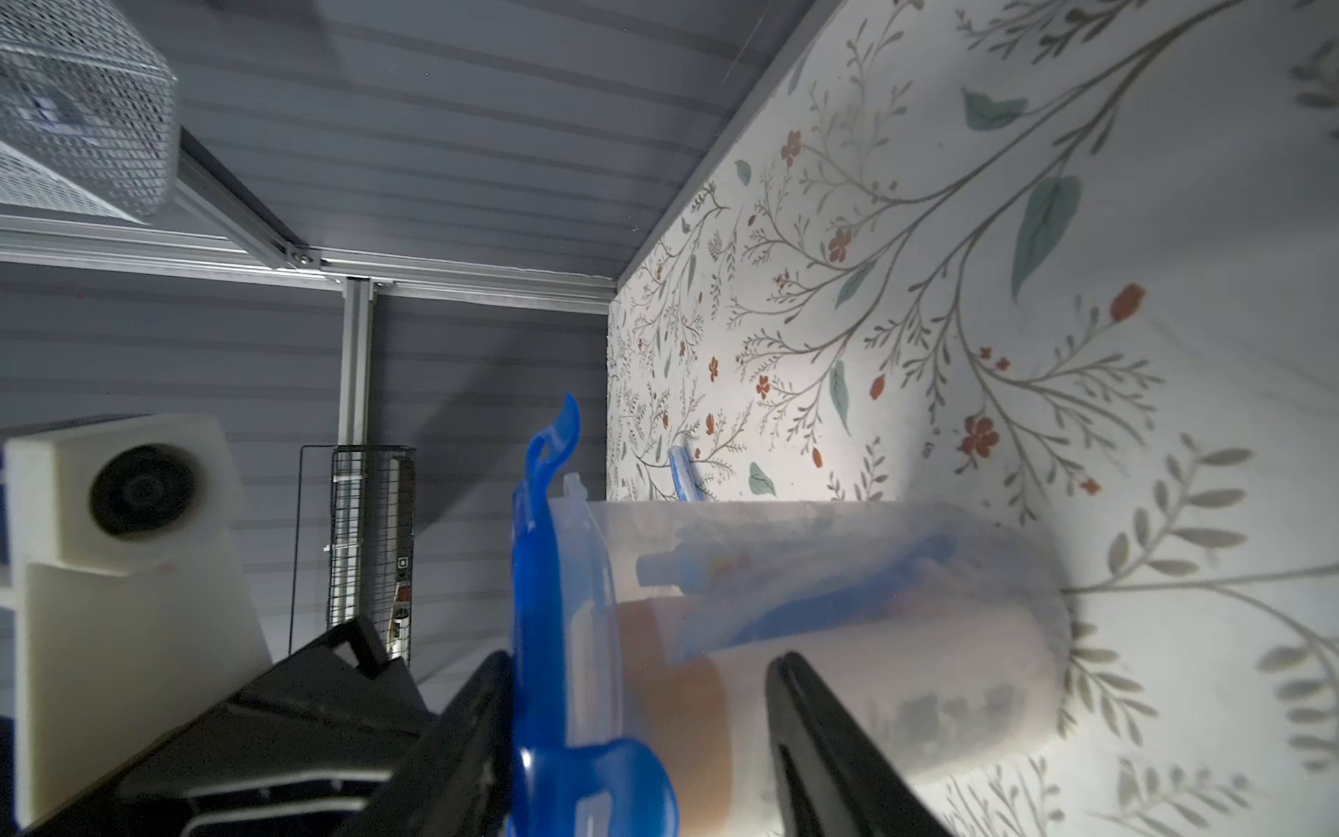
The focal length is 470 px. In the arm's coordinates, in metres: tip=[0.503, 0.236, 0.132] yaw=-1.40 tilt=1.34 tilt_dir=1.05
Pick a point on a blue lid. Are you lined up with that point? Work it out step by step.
Blue lid: at (560, 774)
Where the gripper would land if it went straight down: (869, 658)
Gap right in the picture ≈ 0.016 m (measured parallel to the ground, though from here the point appears left of the landing spot)
Gap up in the picture ≈ -0.007 m
Picture right, in the arm's axes = (cos(yaw), sin(yaw)) = (cos(-1.40), sin(-1.40)) = (0.170, -0.985)
Picture up, in the arm's axes = (-sin(yaw), cos(yaw)) = (0.985, 0.170)
Move = gap right × picture right + gap up × picture up = 0.016 × (0.170, -0.985) + (-0.007) × (0.985, 0.170) = (-0.004, -0.017) m
New position = tip + move = (0.503, 0.236) + (-0.004, -0.017) = (0.499, 0.219) m
Distance to move = √((-0.004)² + (-0.017)²) = 0.017 m
Lined up (within 0.02 m)? 0.017 < 0.02, so yes
